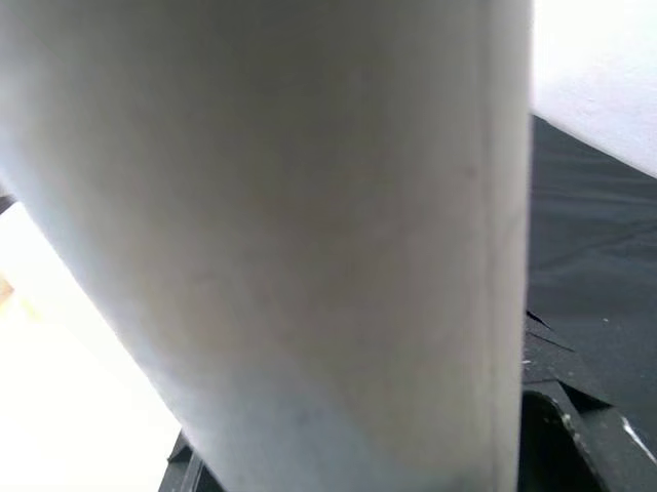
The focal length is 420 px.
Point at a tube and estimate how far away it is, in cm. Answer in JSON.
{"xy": [286, 236], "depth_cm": 4.6}
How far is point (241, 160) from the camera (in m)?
0.042
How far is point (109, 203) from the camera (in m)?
0.046
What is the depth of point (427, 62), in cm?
4.1
